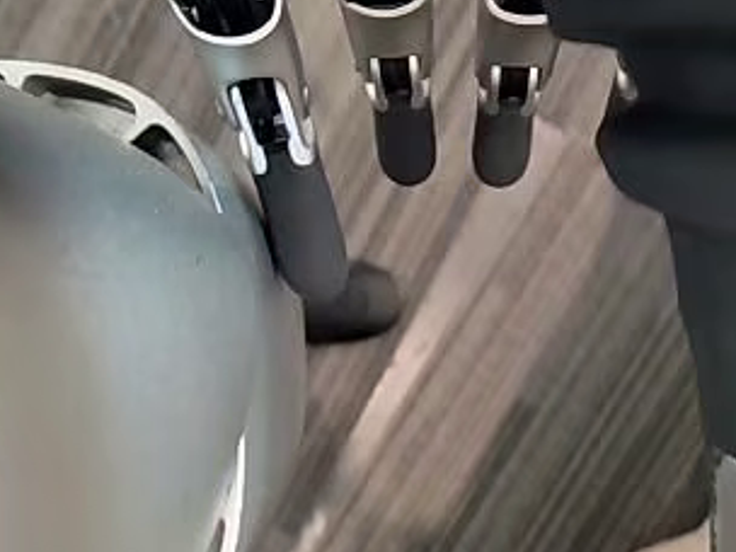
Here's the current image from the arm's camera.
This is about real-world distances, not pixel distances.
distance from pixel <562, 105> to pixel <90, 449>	57.7 centimetres.
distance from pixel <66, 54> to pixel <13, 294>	55.5 centimetres.
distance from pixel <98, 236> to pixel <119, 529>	4.0 centimetres.
